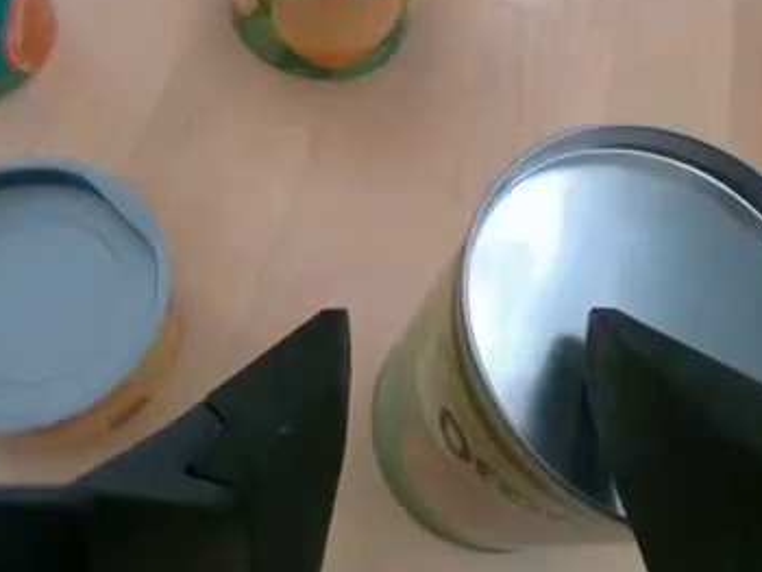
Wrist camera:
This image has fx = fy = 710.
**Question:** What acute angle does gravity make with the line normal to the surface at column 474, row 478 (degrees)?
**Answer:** 89°

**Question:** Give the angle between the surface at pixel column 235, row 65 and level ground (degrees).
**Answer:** 0°

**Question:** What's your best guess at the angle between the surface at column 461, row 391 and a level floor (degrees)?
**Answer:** 88°

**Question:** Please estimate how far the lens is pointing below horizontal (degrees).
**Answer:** 67°

